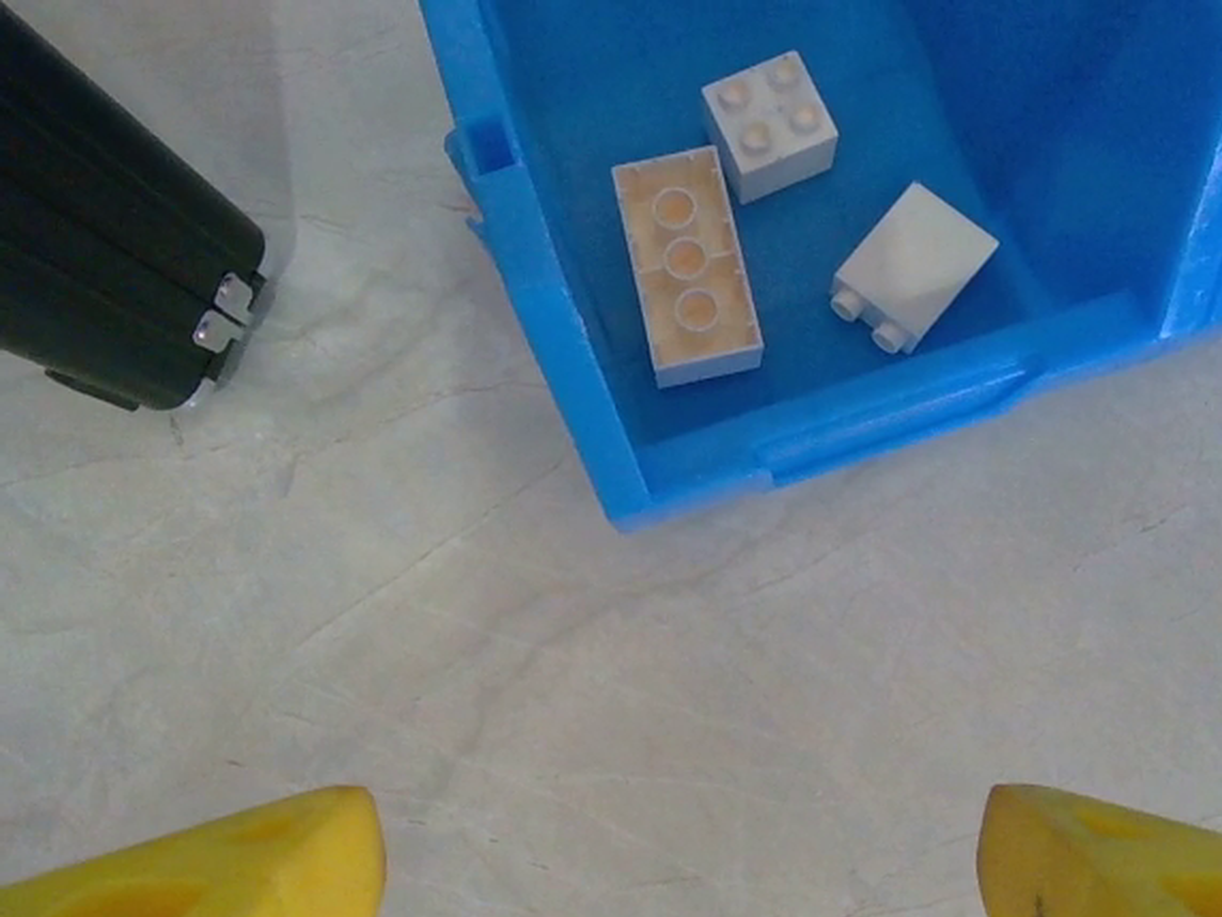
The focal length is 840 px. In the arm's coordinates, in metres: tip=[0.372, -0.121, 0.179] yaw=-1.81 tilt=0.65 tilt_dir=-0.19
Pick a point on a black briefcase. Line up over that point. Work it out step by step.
Black briefcase: at (107, 257)
Where the gripper would land: (695, 739)
Offset right in the picture ≈ -0.139 m
Offset up in the picture ≈ 0.118 m
Picture right, in the arm's axes = (cos(yaw), sin(yaw)) = (cos(-1.81), sin(-1.81)) = (-0.237, -0.972)
Picture up, in the arm's axes = (-sin(yaw), cos(yaw)) = (0.972, -0.237)
Move = offset right * picture right + offset up * picture up = -0.139 * (-0.237, -0.972) + 0.118 * (0.972, -0.237) = (0.148, 0.107) m
Target = tip + move = (0.372, -0.121) + (0.148, 0.107) = (0.520, -0.014) m
Distance to move = sqrt(0.148^2 + 0.107^2) = 0.183 m
Already lined up (within 0.02 m)? 0.183 >= 0.02, so no
